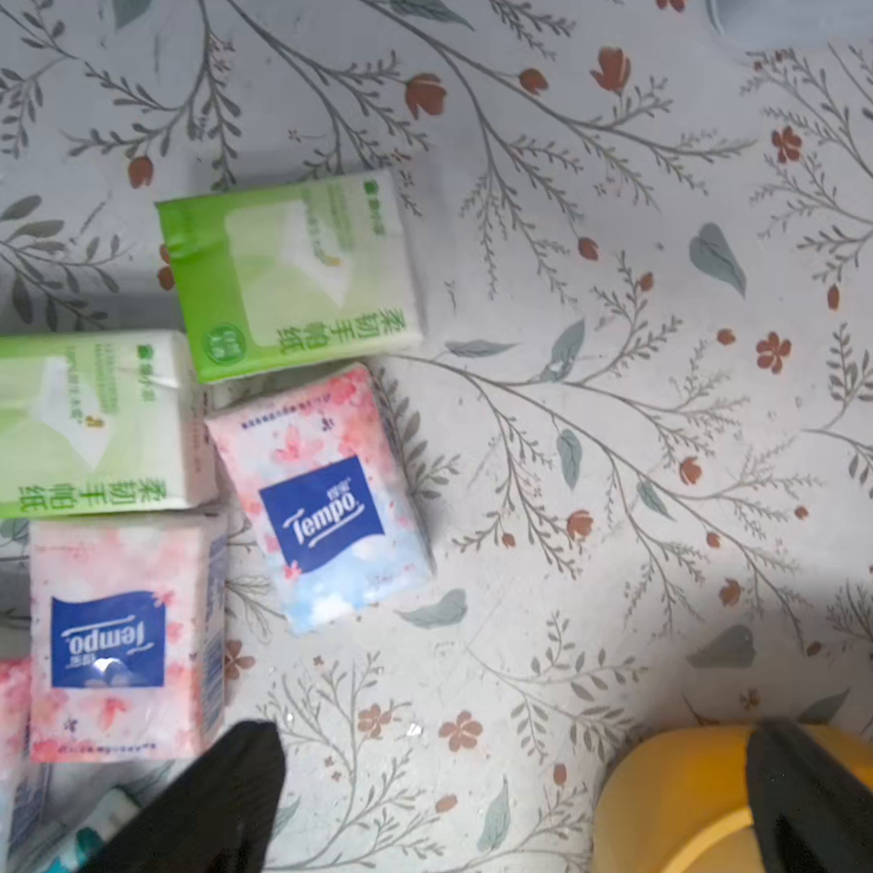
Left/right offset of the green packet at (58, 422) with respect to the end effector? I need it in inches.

Close to 5.2 inches left.

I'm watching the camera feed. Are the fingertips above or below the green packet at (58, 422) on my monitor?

The fingertips appear below the green packet at (58, 422) in the picture.

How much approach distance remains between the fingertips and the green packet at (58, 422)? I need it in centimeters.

About 8.4 centimeters, forward only.

